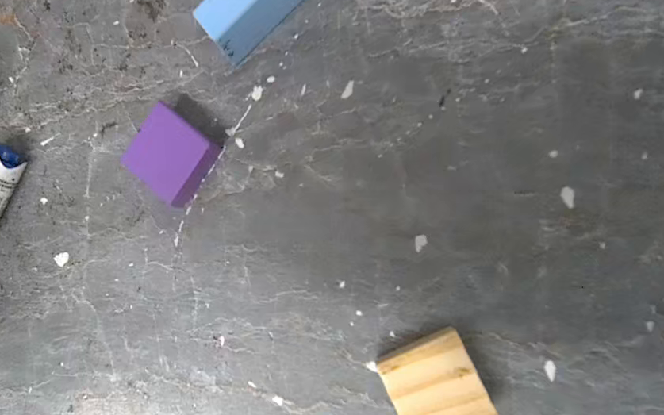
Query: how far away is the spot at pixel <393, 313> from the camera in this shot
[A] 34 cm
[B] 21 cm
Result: B
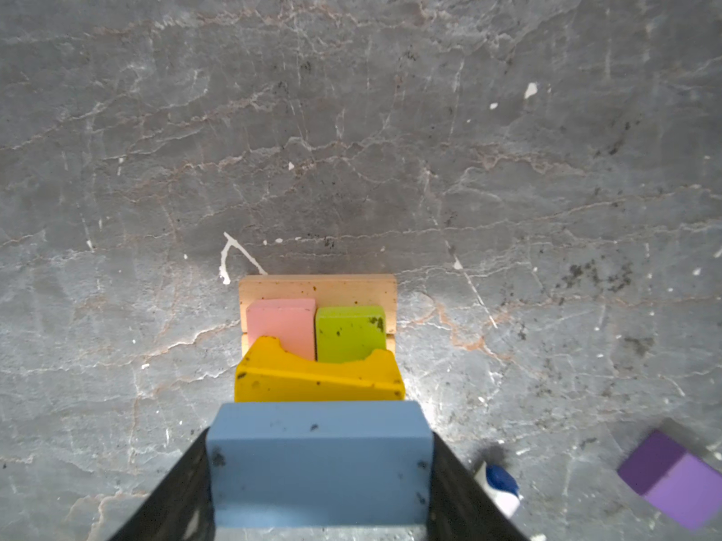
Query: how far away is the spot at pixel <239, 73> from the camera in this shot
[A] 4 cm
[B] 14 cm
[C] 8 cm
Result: B
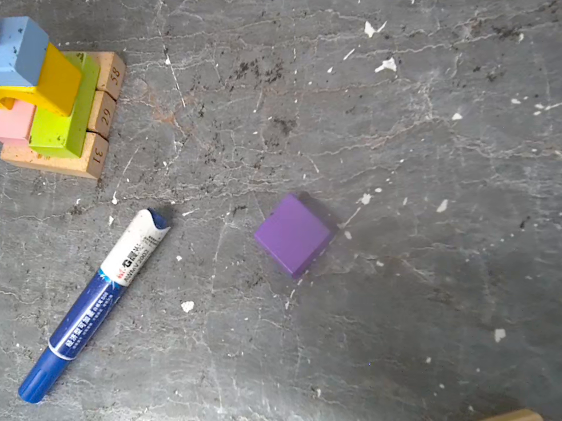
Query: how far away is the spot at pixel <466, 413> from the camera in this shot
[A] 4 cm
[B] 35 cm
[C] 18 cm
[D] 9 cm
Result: C
